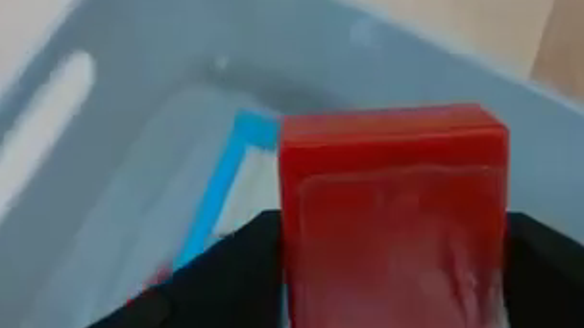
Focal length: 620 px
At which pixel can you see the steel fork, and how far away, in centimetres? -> No steel fork in this image
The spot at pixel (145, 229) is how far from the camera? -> Approx. 22.1 cm
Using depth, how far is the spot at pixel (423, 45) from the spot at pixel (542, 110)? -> Approx. 3.8 cm
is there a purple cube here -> No
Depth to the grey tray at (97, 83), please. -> Approx. 17.9 cm
